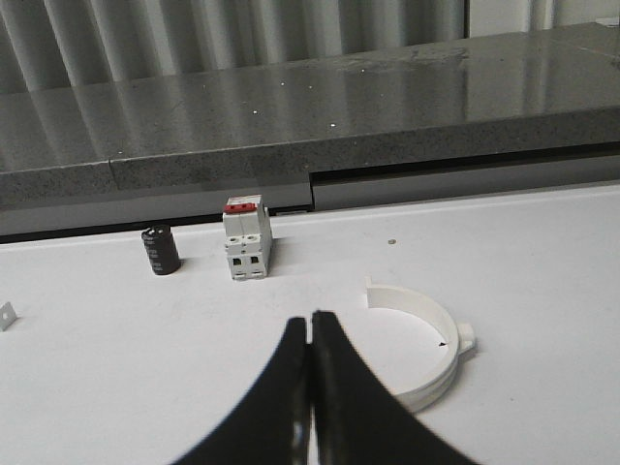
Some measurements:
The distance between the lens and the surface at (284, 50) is 102.4 centimetres.
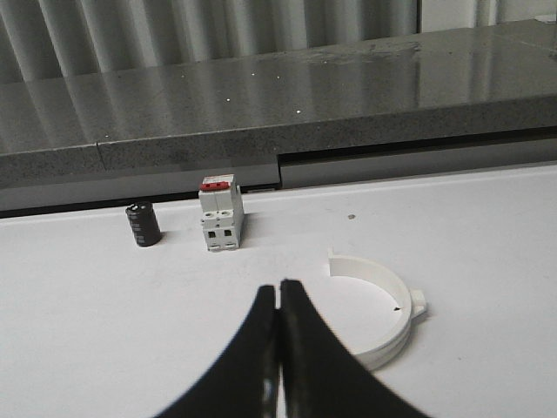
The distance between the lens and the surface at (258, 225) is 51.8 centimetres.
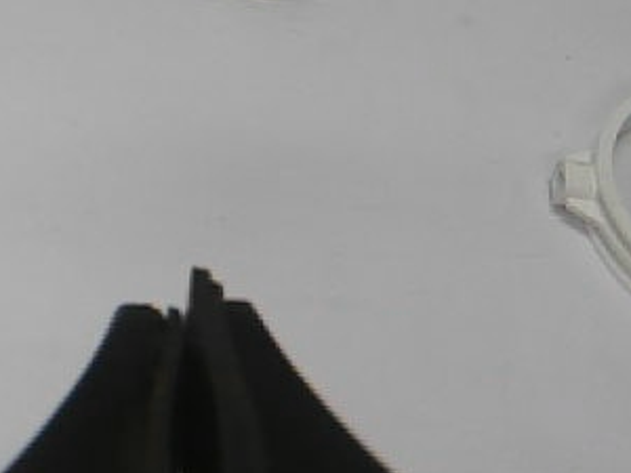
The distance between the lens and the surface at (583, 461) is 36.6 centimetres.
